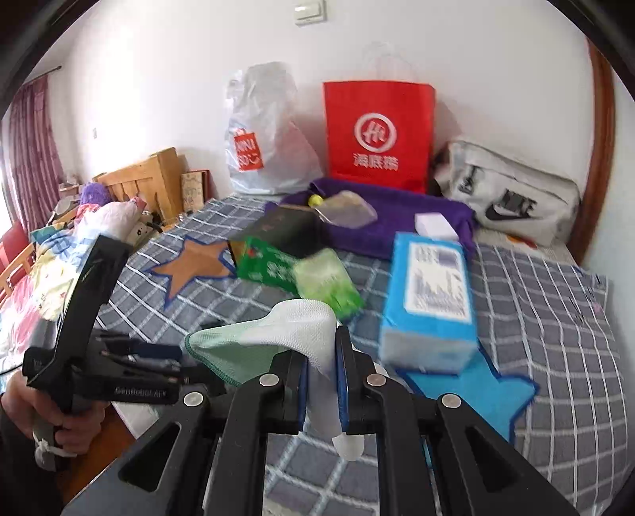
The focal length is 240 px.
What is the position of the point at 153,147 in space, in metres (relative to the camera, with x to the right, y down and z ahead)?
(-0.832, -0.607, 0.884)

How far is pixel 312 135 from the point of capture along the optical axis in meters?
0.605

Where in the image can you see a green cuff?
[286, 330]

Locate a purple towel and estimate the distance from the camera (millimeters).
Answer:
[397,210], 472 millimeters

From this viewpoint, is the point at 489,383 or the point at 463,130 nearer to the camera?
the point at 489,383

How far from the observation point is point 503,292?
0.277 meters

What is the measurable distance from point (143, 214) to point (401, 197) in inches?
46.85

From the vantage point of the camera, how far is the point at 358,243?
356 millimetres

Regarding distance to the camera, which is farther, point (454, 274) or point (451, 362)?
point (454, 274)

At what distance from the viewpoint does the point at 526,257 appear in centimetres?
34.2

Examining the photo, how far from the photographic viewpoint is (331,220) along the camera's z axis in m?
0.404

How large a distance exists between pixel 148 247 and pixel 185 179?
601 mm

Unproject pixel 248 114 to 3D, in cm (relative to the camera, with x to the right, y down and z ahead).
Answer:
(-16.0, -33.8, 43.5)

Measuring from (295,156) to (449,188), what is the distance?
1.138ft

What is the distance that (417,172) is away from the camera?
1.498ft

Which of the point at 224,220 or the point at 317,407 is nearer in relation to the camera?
the point at 317,407

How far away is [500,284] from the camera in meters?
0.292

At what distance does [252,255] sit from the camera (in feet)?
0.871

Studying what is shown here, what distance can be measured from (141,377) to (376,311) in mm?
244
